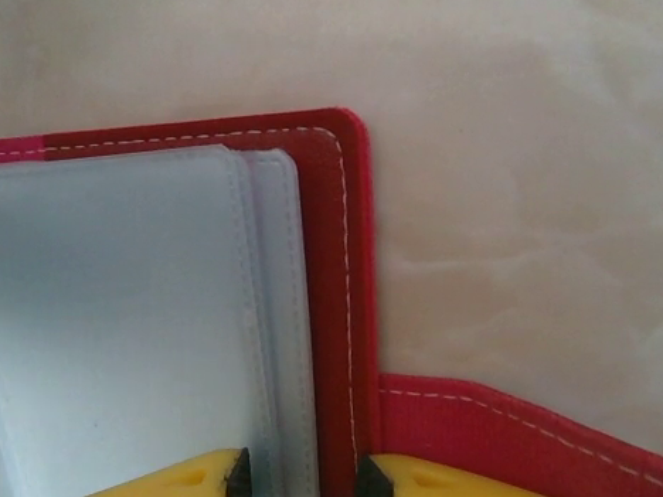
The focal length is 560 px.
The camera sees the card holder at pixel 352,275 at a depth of 0.084 m.
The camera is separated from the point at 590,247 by 0.077 m.
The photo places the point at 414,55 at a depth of 0.080 m.
